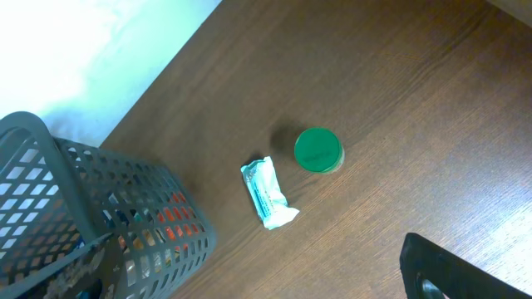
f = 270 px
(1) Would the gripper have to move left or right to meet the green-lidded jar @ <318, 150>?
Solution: I'd say right.
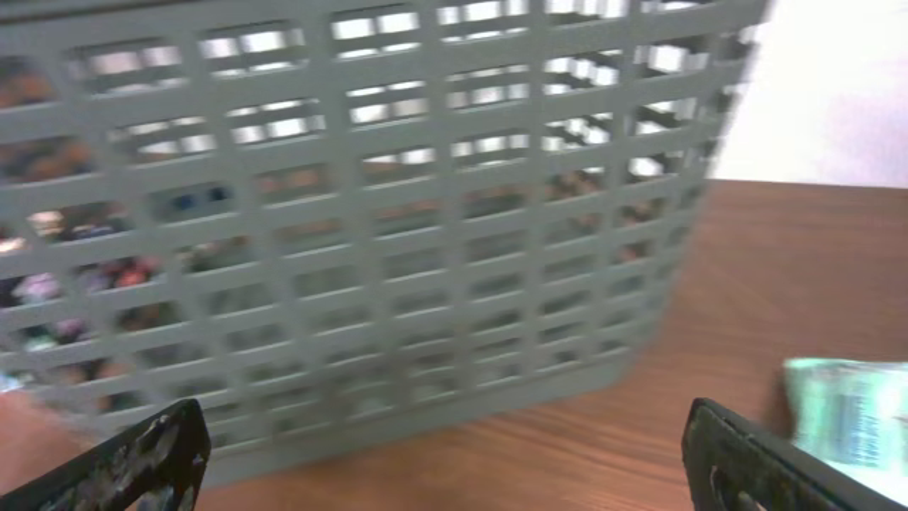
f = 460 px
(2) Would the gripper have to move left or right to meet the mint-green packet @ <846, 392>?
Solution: I'd say right.
